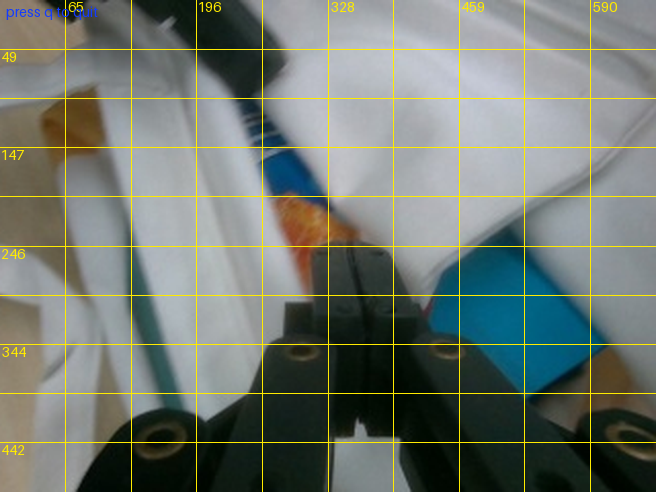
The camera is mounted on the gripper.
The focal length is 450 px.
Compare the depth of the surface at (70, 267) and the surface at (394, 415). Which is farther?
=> surface at (70, 267)
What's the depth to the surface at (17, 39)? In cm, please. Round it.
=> 34
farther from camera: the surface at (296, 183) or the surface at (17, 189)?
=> surface at (17, 189)
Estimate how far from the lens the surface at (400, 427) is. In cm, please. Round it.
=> 7
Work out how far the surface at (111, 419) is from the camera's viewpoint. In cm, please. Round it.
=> 20
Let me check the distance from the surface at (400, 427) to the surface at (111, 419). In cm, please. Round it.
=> 18
